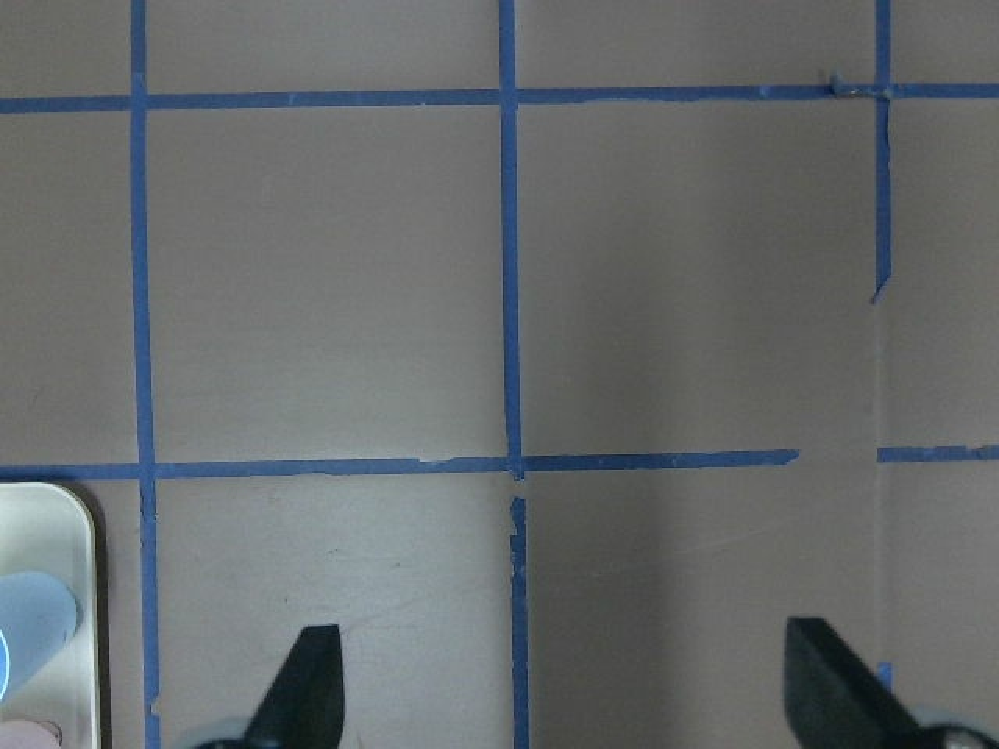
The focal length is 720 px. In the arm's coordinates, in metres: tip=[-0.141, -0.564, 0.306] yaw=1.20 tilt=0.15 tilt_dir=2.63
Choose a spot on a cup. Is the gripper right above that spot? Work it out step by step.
Cup: at (39, 615)
Going straight down, the gripper lands at: (518, 481)
Error right in the image ≈ -0.286 m
Error up in the image ≈ -0.069 m
Image right, in the arm's axes = (cos(yaw), sin(yaw)) = (cos(1.20), sin(1.20)) = (0.362, 0.932)
Image up, in the arm's axes = (-sin(yaw), cos(yaw)) = (-0.932, 0.362)
Move = error right × image right + error up × image up = -0.286 × (0.362, 0.932) + (-0.069) × (-0.932, 0.362) = (-0.039, -0.292) m
Target = tip + move = (-0.141, -0.564) + (-0.039, -0.292) = (-0.180, -0.856) m
Length of the move = √((-0.039)² + (-0.292)²) = 0.295 m
Lined up (within 0.02 m)? 0.295 ≥ 0.02, so no
